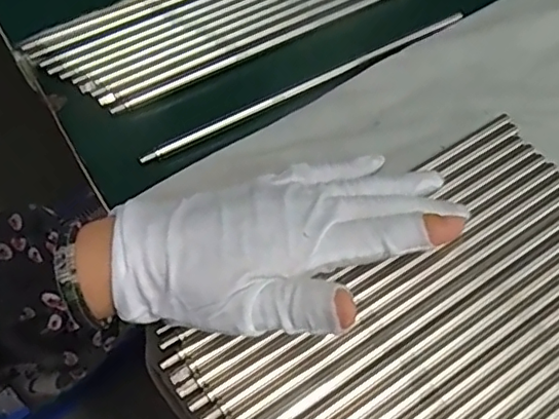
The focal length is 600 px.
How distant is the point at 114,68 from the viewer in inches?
14.93

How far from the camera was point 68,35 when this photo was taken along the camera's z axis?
1.314ft

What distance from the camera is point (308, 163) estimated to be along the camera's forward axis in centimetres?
32.3

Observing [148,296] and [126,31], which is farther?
[126,31]

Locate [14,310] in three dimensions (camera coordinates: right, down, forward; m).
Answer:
(-0.105, 0.040, 0.237)

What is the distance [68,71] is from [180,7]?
0.290 ft

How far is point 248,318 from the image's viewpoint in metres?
0.24

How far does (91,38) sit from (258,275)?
0.775 ft

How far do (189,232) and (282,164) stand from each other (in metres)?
0.08

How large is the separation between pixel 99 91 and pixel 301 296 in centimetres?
20.6

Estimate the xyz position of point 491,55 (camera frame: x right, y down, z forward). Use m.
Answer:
(0.132, -0.096, 0.374)

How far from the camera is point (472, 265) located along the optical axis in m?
0.30

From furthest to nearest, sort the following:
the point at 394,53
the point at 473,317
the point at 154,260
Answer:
1. the point at 394,53
2. the point at 473,317
3. the point at 154,260

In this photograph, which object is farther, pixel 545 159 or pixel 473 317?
pixel 545 159

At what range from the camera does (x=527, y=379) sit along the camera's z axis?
0.27m

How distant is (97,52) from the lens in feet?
1.27

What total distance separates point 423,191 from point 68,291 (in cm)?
17.7

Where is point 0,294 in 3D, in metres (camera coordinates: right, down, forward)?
(-0.111, 0.034, 0.238)

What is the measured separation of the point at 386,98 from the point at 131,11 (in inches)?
7.30

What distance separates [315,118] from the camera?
35.4 centimetres

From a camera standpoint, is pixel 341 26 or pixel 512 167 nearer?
pixel 512 167

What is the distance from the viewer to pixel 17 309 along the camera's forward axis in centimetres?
23.8

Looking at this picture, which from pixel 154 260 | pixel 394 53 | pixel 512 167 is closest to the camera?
pixel 154 260
